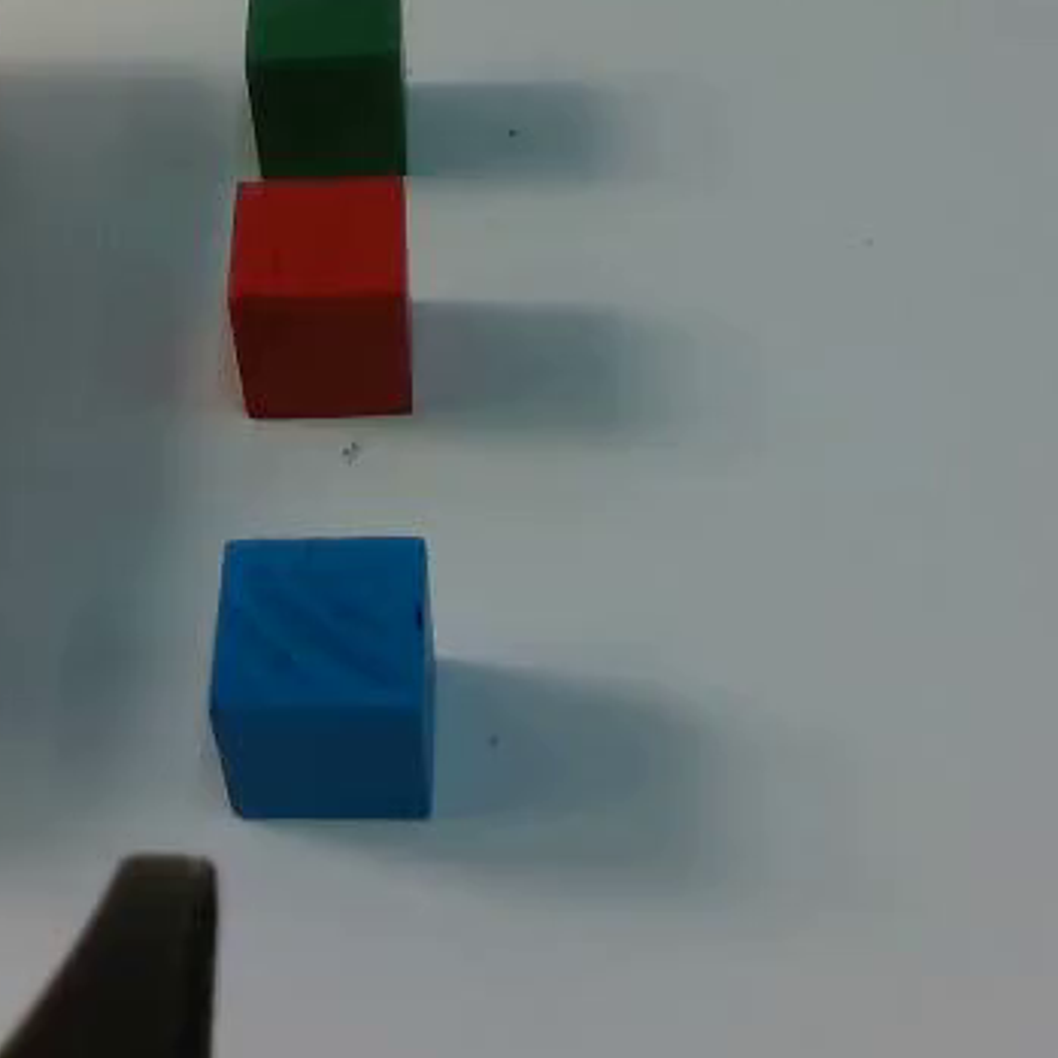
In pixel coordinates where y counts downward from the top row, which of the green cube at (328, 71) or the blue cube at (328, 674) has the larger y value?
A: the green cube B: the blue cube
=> B
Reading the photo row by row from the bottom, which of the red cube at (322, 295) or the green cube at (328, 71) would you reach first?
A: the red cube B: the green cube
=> A
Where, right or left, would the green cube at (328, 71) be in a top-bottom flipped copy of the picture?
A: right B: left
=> B
